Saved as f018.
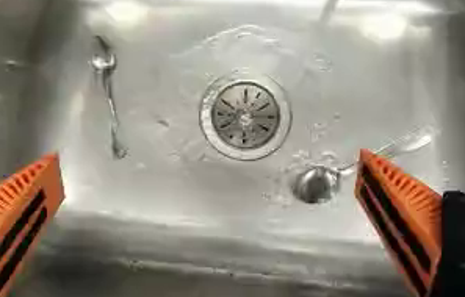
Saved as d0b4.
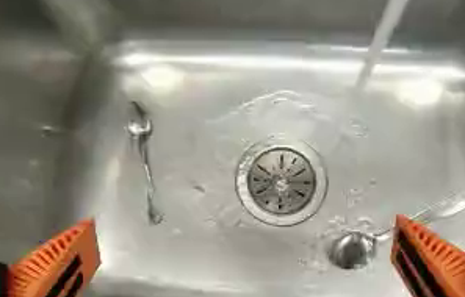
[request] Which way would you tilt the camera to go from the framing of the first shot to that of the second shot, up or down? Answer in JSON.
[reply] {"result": "up"}
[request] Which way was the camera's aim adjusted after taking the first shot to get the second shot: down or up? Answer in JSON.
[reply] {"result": "up"}
